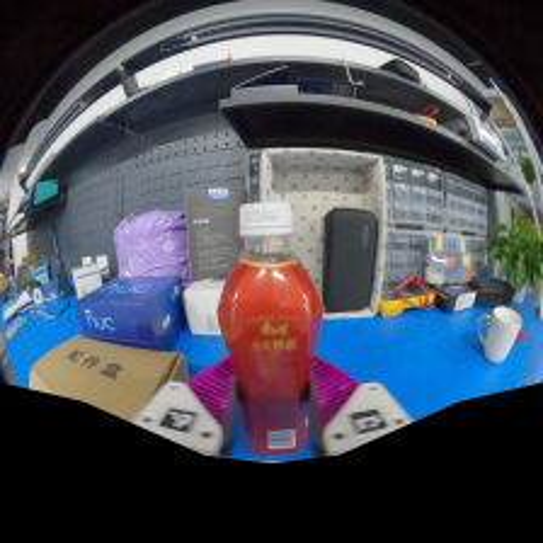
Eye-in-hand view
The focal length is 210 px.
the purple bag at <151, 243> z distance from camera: 43.1 centimetres
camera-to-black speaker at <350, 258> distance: 40.2 centimetres
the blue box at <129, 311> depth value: 27.0 centimetres
